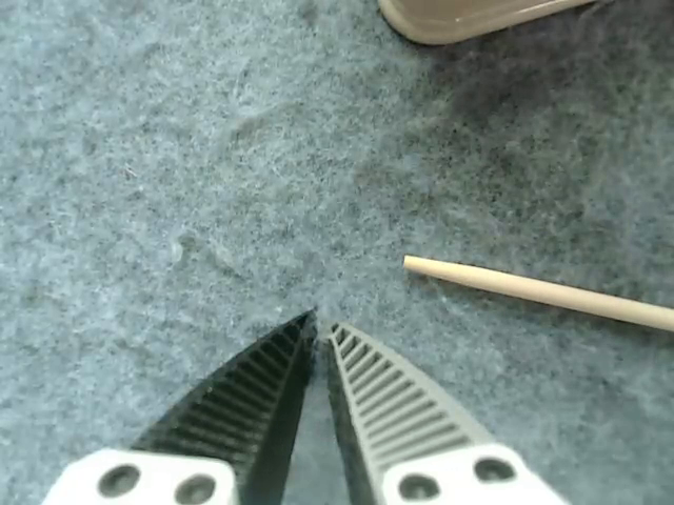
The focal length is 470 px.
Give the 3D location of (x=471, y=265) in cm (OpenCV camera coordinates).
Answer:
(3.7, 0.4, 13.1)

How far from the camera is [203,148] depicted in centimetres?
14.3

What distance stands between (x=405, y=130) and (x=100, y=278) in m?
0.100

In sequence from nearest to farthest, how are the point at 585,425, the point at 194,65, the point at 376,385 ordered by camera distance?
the point at 376,385, the point at 585,425, the point at 194,65

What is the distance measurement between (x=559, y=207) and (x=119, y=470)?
119mm

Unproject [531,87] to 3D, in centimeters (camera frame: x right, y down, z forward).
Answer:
(5.4, -4.6, 13.3)

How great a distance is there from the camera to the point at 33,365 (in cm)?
14.4

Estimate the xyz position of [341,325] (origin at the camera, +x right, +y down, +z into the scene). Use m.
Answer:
(0.001, 0.020, 0.126)

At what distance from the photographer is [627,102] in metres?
0.130

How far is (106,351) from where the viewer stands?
0.462 ft

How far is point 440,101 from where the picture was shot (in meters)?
0.136

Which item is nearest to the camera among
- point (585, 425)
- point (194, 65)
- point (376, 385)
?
point (376, 385)

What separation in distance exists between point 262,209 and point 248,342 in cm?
3.9

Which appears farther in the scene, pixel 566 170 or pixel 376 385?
pixel 566 170

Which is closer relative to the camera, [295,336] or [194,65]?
[295,336]

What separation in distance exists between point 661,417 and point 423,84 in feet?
0.358

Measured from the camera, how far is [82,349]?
14.2 cm

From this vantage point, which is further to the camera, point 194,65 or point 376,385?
point 194,65

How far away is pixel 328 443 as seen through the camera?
131 millimetres

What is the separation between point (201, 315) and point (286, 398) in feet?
0.156

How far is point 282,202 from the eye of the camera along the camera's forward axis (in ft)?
0.454

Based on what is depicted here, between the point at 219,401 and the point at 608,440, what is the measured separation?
10.0cm

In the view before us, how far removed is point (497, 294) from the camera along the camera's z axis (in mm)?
130
